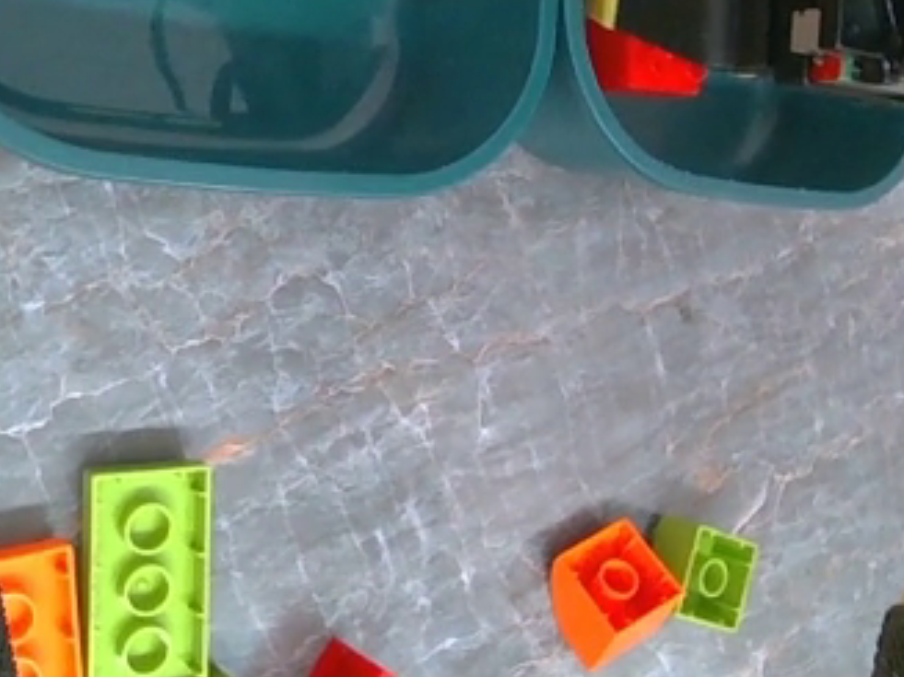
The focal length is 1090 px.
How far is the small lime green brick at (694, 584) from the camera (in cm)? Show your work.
Physical size ≈ 3.1 cm
Edges: (686, 617), (710, 529)
Size in pixels = sqrt((710 - 686)^2 + (617 - 529)^2) = 91 px
Distance = focal length * physical size / size in pixels = 1090 * 3.1 / 91 = 37.1 cm
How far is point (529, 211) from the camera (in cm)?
36.4
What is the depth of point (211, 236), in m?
0.30
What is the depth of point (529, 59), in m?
0.28
